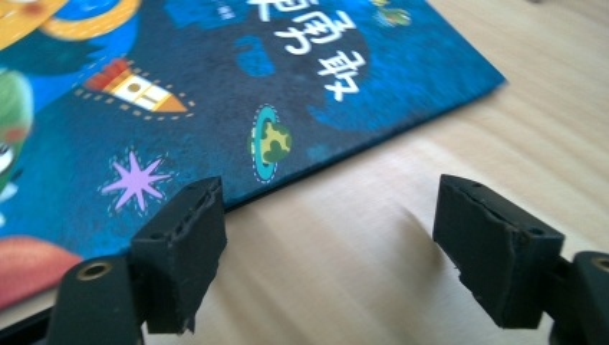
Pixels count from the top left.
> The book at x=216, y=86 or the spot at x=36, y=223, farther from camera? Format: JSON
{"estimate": "book at x=216, y=86"}
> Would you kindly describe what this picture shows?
A gripper with two black fingers is positioned over a light wooden surface, beside a dark blue, space-themed book or similar flat item with white Chinese characters.
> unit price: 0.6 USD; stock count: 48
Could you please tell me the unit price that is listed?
The listed unit price is 0.6 USD.
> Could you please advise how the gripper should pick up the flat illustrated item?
Grip it gently by an edge
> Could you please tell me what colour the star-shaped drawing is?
Light purple
